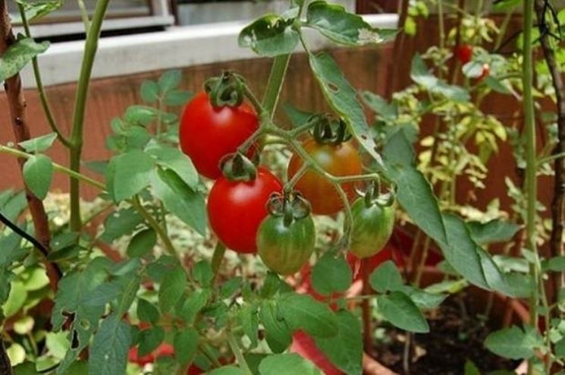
Compute the real length of the truss of tomatoes at (x=265, y=197). Tell me briefly.
Judging from the image, the truss of tomatoes at (x=265, y=197) is about 0.101 m long.
camera to the tomato calyx at (x=288, y=206) distance pls
Tell me briefly.
The distance between the lens and the tomato calyx at (x=288, y=206) is 0.388 m.
Ignore everything else; how wide is the red ripe tomato at (x=214, y=132)? Tell me briefly.
The span of the red ripe tomato at (x=214, y=132) from edge to edge is 0.034 m.
the green unripe tomato at (x=286, y=244) broader than 0.011 m
yes
Give me the depth of the red ripe tomato at (x=214, y=132). Tell me briefly.
The camera sees the red ripe tomato at (x=214, y=132) at a depth of 0.411 m.
